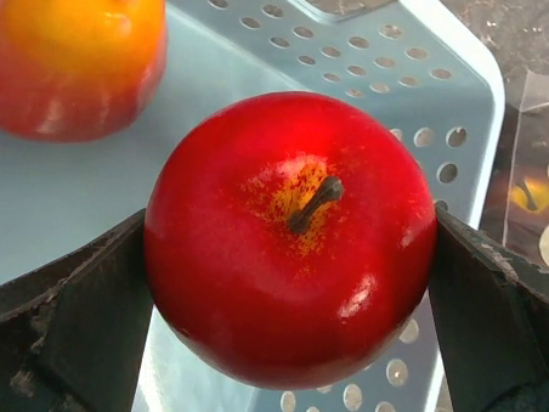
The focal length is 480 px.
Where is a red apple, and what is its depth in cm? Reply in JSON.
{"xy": [289, 216], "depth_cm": 10.2}
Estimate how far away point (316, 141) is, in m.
0.109
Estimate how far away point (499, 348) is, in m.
0.091
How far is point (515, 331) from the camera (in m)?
0.085
